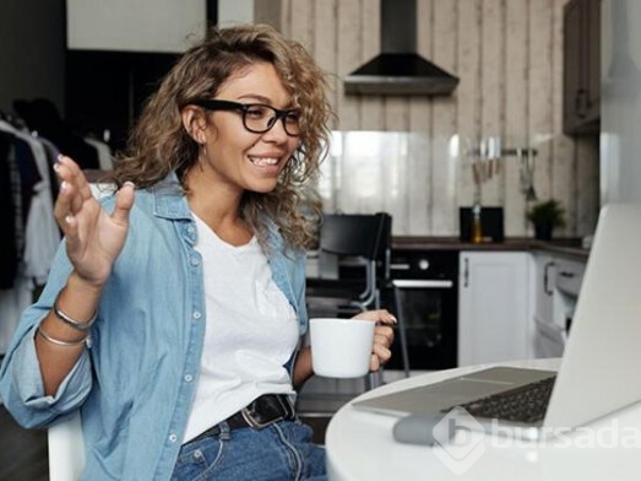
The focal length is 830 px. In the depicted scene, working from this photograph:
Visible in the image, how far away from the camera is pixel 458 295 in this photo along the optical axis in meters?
4.22

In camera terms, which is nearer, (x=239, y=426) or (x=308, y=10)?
(x=239, y=426)

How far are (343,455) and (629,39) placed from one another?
63.8 inches

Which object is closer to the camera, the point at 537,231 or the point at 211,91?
the point at 211,91

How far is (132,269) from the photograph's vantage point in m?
1.10

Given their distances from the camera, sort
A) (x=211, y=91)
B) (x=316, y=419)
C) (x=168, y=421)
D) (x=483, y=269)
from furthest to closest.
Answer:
(x=483, y=269)
(x=316, y=419)
(x=211, y=91)
(x=168, y=421)

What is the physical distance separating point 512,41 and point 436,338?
1.85 metres

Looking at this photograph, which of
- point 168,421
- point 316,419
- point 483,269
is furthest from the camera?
point 483,269

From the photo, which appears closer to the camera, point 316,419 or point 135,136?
point 135,136

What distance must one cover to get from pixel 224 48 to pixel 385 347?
1.70 feet

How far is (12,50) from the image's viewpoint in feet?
15.7

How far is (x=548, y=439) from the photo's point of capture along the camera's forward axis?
762mm

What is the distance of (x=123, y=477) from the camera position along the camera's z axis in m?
1.05

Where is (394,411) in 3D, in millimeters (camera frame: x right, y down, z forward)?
(76, 177, 852)

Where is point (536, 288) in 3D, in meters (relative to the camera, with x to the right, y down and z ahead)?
(1.09, 0.24, 4.14)

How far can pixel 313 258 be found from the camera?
4166 mm

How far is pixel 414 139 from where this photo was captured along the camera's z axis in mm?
4871

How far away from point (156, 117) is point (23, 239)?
2792mm

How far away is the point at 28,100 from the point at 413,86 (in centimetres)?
229

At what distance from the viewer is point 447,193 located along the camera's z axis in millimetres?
4862

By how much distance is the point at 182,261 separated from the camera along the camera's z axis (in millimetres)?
1143

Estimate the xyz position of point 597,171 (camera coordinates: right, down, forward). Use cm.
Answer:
(159, -40, 472)

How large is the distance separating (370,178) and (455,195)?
509 millimetres
